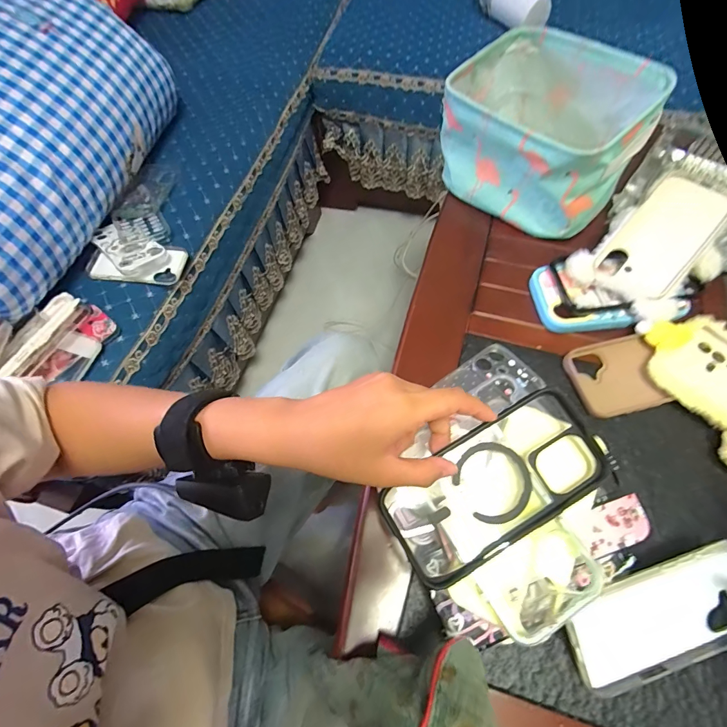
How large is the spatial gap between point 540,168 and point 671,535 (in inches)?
14.52

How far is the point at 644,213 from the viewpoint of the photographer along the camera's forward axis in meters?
0.401

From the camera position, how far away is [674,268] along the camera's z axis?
376 millimetres

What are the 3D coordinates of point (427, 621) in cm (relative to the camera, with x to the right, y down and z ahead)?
(5.1, 20.4, 28.2)

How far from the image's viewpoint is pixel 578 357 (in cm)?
37.7

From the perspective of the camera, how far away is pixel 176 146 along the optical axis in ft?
2.363

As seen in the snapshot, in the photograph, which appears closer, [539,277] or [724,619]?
[724,619]

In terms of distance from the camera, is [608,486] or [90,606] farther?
[608,486]

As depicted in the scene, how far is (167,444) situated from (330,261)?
2.967 feet

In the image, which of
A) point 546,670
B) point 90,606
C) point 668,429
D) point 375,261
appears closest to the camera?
point 90,606

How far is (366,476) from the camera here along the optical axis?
22.3cm

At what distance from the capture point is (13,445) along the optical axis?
213mm

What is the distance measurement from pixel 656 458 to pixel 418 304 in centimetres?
27.5

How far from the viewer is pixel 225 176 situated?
0.716 metres

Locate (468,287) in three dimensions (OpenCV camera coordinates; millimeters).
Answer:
(123, -88, 430)

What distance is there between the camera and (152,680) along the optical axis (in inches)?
10.27

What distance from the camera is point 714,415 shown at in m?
0.332

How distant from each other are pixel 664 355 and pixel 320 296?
81.9 cm

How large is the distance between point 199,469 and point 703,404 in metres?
0.441

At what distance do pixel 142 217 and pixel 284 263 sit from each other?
372 mm

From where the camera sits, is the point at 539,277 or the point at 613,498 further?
the point at 539,277

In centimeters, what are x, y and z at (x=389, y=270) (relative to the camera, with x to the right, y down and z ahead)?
(7.1, -24.8, 99.5)

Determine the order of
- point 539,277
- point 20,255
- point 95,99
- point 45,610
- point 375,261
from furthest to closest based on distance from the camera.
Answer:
point 375,261 → point 95,99 → point 20,255 → point 539,277 → point 45,610
